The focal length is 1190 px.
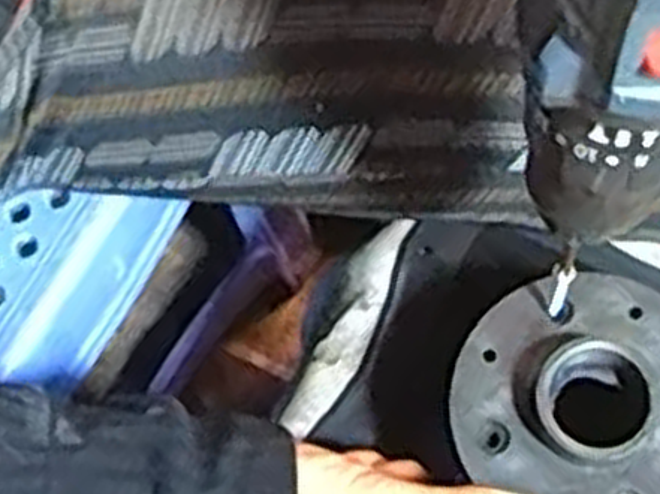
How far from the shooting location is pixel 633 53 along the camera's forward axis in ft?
0.800

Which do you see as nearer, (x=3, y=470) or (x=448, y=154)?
(x=3, y=470)

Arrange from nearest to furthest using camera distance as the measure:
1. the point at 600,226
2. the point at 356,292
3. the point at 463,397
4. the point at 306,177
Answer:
1. the point at 600,226
2. the point at 463,397
3. the point at 306,177
4. the point at 356,292

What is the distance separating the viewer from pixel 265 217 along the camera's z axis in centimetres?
68.2

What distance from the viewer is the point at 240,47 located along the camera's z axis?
429 millimetres

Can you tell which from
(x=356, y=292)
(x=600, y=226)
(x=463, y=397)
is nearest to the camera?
(x=600, y=226)

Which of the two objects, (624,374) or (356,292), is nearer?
(624,374)

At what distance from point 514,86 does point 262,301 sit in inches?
14.24

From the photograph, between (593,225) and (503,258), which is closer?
(593,225)

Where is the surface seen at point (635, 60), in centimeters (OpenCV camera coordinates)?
(6.4, -3.9, 24.6)

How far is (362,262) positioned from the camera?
1.667ft

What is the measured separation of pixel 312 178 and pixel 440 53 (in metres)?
0.073

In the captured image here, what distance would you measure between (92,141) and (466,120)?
142mm

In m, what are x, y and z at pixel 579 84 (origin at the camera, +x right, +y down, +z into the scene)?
(0.056, -0.036, 0.265)

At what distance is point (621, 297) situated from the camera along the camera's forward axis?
41.1 centimetres

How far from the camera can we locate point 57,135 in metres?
0.462

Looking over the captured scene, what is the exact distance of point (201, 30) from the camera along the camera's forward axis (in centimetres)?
42.9

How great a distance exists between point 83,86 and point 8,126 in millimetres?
31

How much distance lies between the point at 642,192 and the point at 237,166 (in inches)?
7.57

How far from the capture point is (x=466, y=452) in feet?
1.303

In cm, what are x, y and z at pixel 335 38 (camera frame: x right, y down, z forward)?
(0.2, -7.2, 42.0)

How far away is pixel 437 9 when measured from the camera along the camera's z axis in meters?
0.409

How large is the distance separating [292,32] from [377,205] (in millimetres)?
76
